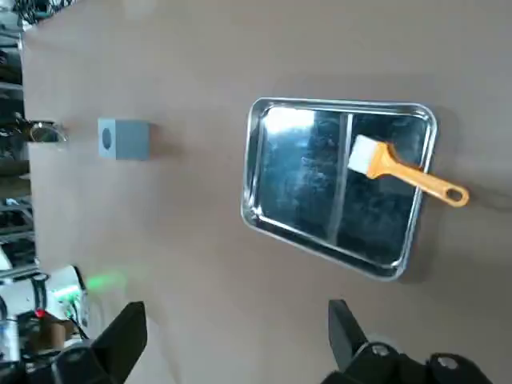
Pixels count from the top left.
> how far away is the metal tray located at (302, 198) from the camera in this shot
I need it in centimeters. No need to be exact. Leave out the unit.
46
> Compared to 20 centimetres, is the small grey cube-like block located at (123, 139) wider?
No.
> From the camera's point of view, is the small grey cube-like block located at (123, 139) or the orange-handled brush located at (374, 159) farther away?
small grey cube-like block
